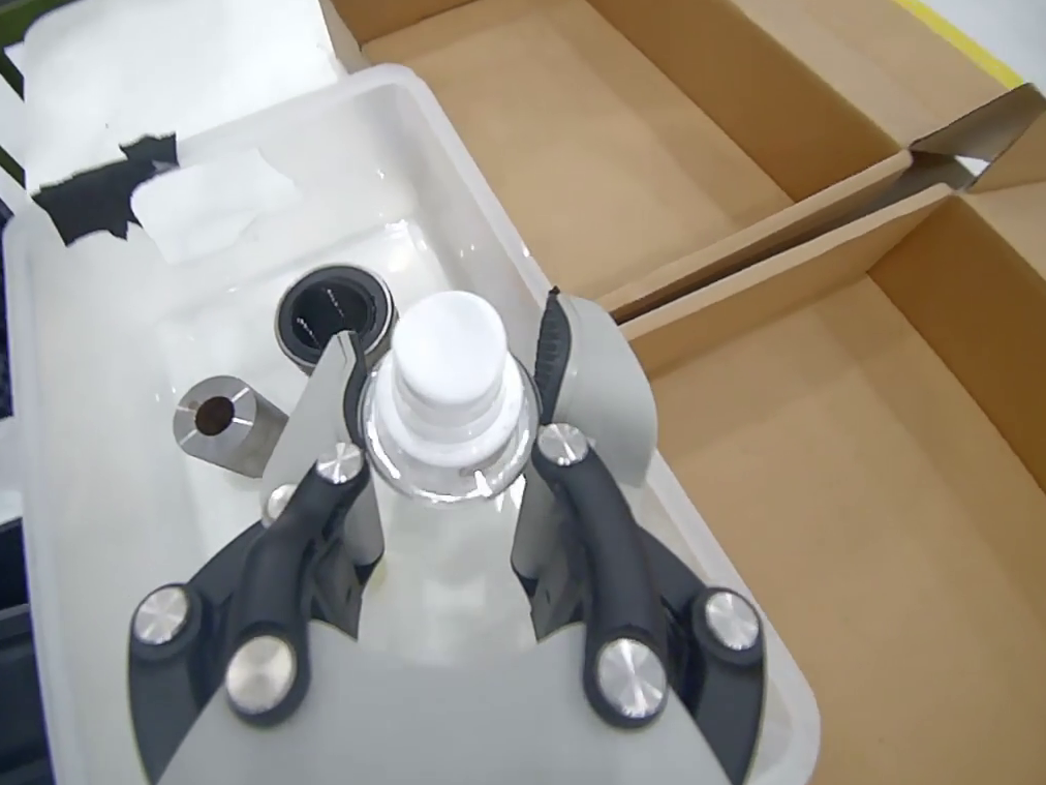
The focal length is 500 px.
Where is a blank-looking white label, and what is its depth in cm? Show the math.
Location: (214, 204)
Edge pixels: (144, 231), (283, 173)
Span in pixels = sqrt((283 - 144)^2 + (231 - 173)^2) = 151 px
Real span ≈ 7.4 cm
Distance = focal length * real span / span in pixels = 500 * 7.4 / 151 = 24.5 cm
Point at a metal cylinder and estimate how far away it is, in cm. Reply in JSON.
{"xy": [222, 429], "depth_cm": 22.6}
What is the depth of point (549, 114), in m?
0.343
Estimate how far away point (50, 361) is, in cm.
20.4
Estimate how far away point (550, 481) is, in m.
0.084
